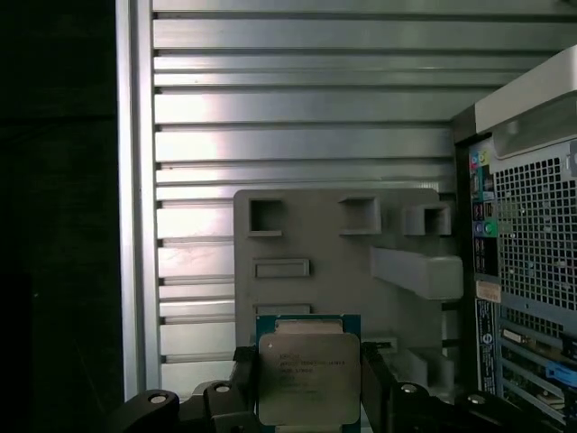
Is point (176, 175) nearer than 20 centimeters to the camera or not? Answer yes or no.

No.

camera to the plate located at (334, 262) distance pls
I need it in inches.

14.7 inches.

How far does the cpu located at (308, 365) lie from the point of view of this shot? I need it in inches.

5.8 inches.

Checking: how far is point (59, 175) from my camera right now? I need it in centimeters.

117.0 centimeters.

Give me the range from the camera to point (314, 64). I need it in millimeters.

384 millimeters.

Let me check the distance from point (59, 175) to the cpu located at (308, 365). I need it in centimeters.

129.0 centimeters.

